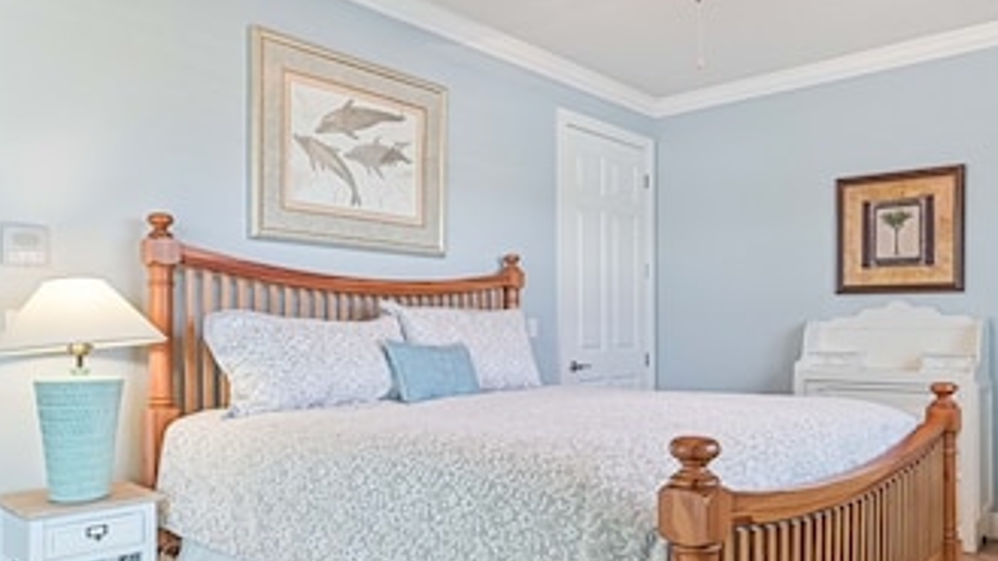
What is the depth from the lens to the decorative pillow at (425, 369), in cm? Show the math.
Opposite edges: (389, 373), (477, 373)
Actual size across the line of sight ≈ 34.5 cm
Size in pixels = 477 - 389 = 88 px
Focal length ≈ 770 px
Depth = focal length * actual size / size in pixels = 770 * 34.5 / 88 = 301.9 cm
